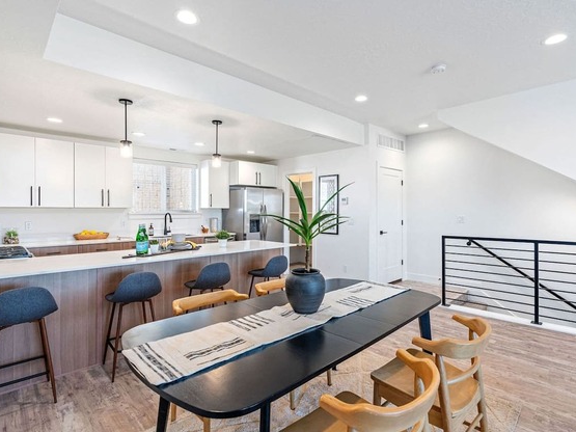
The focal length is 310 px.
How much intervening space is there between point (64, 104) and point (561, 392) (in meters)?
5.10

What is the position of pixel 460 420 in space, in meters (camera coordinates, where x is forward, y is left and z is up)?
(1.43, -0.80, -0.94)

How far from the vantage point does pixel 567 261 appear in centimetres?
427

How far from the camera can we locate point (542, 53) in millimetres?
2838

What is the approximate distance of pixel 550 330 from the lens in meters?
3.31

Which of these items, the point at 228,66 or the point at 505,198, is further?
the point at 505,198

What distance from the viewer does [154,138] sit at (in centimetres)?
481

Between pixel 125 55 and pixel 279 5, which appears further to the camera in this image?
pixel 125 55

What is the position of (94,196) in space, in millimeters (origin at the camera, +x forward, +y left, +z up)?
(4789, 2904, 290)

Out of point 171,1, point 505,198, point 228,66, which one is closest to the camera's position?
point 171,1

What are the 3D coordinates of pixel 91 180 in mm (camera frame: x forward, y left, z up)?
(4771, 2938, 538)

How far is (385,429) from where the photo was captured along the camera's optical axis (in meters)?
0.94

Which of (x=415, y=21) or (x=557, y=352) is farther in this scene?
(x=557, y=352)

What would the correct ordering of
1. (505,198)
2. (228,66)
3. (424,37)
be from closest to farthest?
(424,37), (228,66), (505,198)

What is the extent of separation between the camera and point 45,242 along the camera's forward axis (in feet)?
14.2

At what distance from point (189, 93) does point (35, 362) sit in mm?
2579

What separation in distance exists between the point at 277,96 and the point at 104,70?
188cm

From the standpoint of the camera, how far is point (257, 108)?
3606 millimetres

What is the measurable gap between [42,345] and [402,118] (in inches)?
198

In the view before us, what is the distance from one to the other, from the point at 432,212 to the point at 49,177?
6.03 metres

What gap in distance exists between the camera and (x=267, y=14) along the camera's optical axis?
7.41 ft

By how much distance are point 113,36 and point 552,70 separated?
4199 mm

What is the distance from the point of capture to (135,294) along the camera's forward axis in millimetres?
2597
